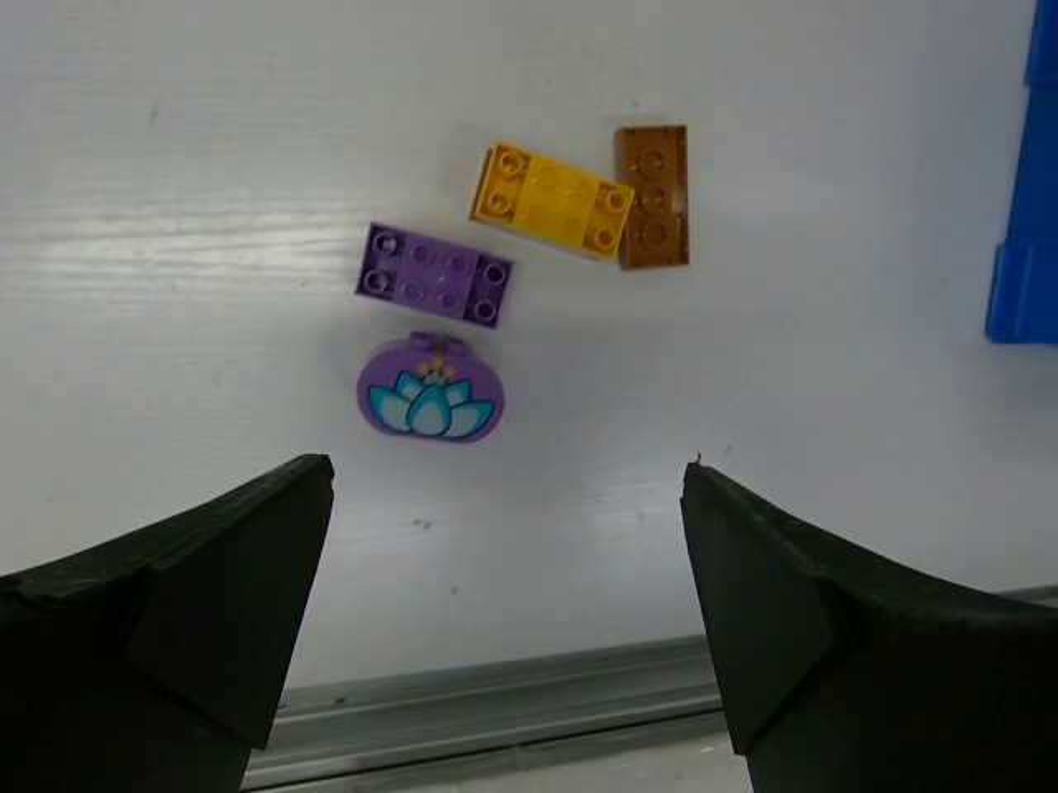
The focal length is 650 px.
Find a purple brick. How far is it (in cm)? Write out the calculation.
Position in the image: (433, 275)
Opposite edges: (365, 257), (503, 295)
Size in pixels = √((503 − 365)² + (295 − 257)²) = 143 px
Real size ≈ 6.1 cm
Depth = focal length × real size ÷ size in pixels = 650 × 6.1 ÷ 143 = 27.7 cm
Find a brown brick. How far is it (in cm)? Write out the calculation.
Position in the image: (652, 195)
Opposite edges: (651, 126), (653, 266)
Size in pixels = √((653 − 651)² + (266 − 126)²) = 140 px
Real size ≈ 6.3 cm
Depth = focal length × real size ÷ size in pixels = 650 × 6.3 ÷ 140 = 29.2 cm
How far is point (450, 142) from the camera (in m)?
0.284
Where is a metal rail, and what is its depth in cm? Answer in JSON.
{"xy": [496, 726], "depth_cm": 35.6}
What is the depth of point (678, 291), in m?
0.320
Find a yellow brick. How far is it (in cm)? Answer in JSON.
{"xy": [552, 202], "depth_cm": 27.1}
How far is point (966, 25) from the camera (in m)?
0.321
